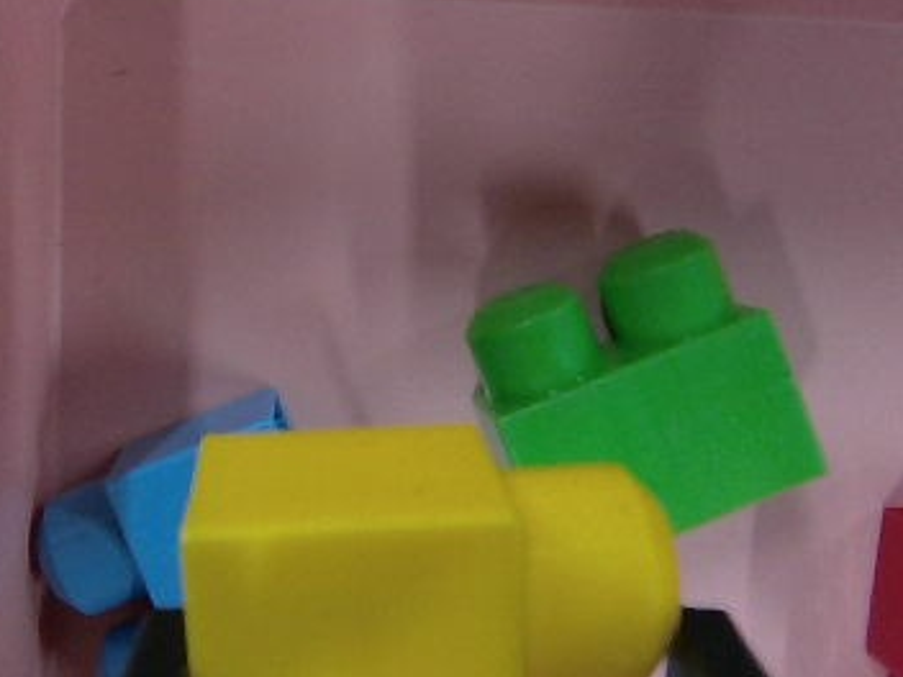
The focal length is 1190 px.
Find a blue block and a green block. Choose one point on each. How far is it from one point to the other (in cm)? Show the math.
Blue block: at (85, 560), depth ~ 25.0 cm
Green block: at (691, 398), depth ~ 25.1 cm
Gap in the image plane ~ 13.2 cm
Depth gap = 25.1 - 25.0 = 0.1 cm
Straight-line distance = sqrt(gap in the image plane**2 + depth gap**2) = sqrt(13.2**2 + 0.1**2) = 13.2 cm
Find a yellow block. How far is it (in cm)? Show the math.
Position in the image: (355, 557)
Edge pixels: (187, 639), (520, 632)
Apparent span = sqrt((520 - 187)**2 + (639 - 632)**2) = 333 px
Physical span ~ 4.0 cm
Depth = focal length * physical span / apparent span = 1190 * 4.0 / 333 = 14.3 cm
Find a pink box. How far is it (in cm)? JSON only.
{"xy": [244, 96], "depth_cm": 27.2}
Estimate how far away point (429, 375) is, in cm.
28.0
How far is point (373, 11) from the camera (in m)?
0.27
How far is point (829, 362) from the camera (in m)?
0.29
